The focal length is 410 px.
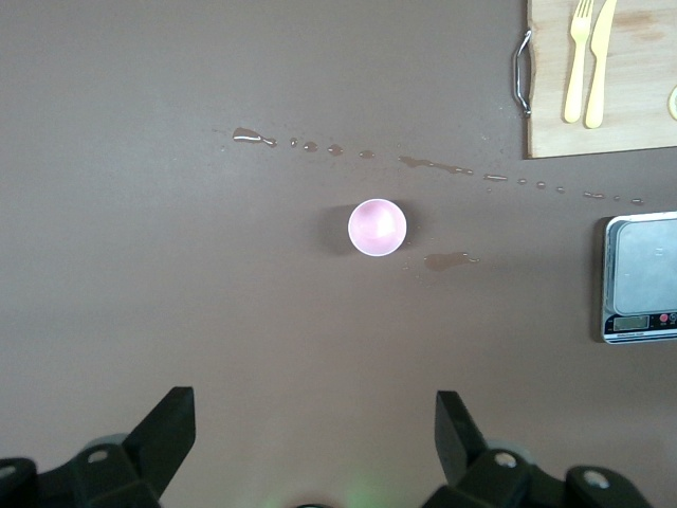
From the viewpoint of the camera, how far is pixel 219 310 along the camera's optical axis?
2.132ft

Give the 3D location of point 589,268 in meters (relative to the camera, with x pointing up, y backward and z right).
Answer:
(-0.015, -0.638, 0.388)

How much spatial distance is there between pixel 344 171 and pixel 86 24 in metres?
0.412

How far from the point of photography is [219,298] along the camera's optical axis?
0.646 m

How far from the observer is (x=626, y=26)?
1.827 ft

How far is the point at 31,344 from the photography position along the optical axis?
65.8 cm

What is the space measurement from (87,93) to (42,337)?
1.276ft

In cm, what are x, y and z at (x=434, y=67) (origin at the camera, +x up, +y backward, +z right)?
(27.2, -57.9, 13.1)

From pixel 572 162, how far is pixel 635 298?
22.6cm

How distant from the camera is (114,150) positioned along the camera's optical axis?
600mm

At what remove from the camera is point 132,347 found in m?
0.661

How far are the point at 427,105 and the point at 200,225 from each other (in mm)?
382

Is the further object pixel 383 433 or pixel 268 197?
pixel 383 433

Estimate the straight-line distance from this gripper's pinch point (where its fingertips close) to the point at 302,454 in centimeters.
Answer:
60.5

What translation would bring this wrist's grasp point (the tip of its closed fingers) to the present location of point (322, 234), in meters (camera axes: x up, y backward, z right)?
(0.099, -0.463, -0.020)

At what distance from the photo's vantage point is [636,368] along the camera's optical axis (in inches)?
26.44

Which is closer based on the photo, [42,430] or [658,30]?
[658,30]

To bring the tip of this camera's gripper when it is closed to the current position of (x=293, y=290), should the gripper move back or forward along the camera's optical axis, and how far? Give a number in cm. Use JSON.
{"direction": "forward", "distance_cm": 48.0}

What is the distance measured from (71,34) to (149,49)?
0.357 ft

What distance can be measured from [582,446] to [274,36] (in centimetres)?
82.1

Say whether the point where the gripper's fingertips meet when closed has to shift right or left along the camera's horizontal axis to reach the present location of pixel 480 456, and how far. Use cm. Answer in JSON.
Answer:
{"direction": "right", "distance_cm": 4.9}

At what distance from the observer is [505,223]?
2.049ft

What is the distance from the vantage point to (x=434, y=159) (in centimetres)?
60.5

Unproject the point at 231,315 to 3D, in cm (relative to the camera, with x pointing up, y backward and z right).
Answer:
(-9.1, -65.2, -17.6)

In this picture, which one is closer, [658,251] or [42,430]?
[658,251]
